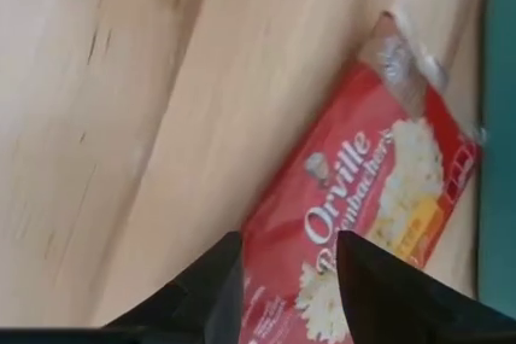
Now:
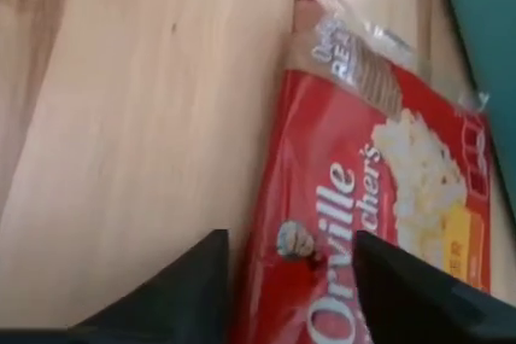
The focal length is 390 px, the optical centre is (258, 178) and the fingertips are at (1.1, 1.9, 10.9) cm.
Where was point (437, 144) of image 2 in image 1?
[435, 150]
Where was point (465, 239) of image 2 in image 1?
[426, 221]
